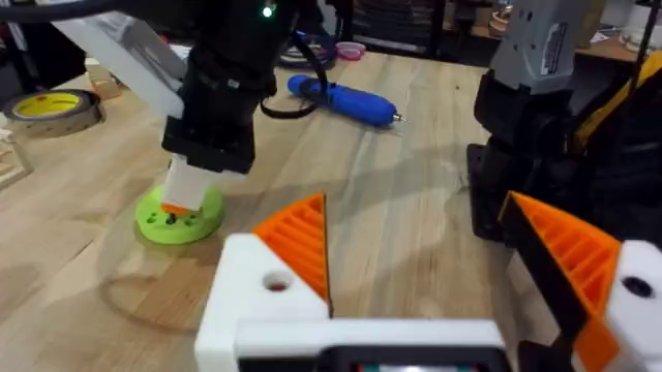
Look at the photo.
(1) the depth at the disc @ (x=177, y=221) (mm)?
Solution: 378 mm
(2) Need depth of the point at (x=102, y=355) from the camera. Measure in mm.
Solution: 287 mm
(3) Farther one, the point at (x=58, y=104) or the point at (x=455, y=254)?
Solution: The point at (x=58, y=104)
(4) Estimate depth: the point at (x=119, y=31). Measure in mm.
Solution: 241 mm
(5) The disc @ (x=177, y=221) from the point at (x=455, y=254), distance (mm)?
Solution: 288 mm
